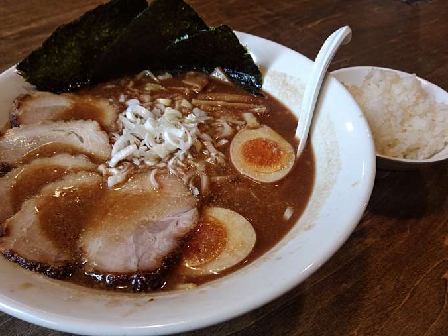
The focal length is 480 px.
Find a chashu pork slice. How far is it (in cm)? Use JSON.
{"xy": [138, 231], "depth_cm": 29.2}
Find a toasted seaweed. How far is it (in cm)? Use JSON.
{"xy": [213, 56], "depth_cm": 42.3}
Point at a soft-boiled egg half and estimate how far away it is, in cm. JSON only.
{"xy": [218, 242], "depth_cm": 29.0}
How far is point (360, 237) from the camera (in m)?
0.32
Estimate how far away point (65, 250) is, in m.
0.29
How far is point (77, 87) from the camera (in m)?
0.41
